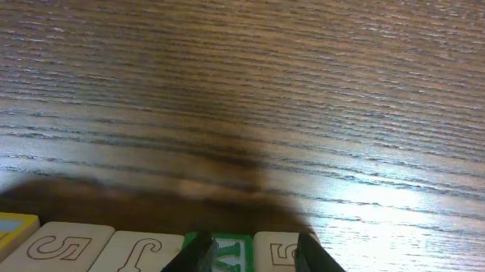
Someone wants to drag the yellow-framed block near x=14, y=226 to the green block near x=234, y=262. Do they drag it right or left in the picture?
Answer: right
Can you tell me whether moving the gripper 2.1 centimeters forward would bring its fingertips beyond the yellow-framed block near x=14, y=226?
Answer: yes
